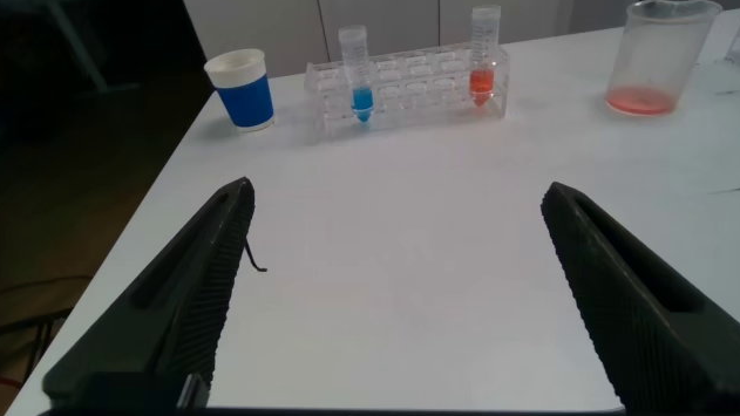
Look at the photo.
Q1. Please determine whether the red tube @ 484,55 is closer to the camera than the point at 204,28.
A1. Yes.

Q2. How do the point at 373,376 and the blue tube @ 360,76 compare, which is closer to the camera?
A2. The point at 373,376.

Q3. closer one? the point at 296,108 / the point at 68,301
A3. The point at 296,108.

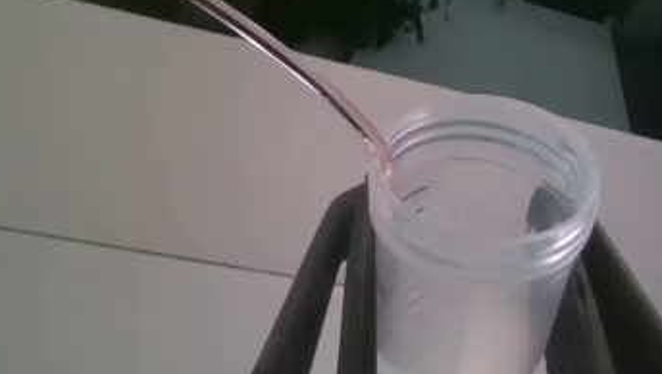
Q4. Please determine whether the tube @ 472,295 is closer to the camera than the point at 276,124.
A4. Yes.

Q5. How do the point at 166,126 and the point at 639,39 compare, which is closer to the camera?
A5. The point at 166,126.

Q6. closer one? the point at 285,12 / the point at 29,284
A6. The point at 29,284.

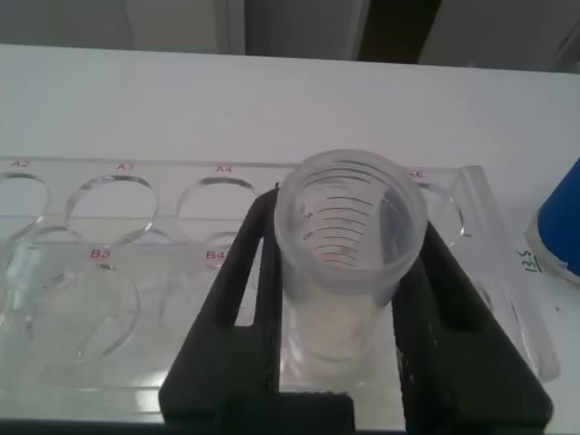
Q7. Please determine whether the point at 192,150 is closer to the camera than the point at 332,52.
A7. Yes.

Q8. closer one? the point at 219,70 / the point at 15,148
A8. The point at 15,148.

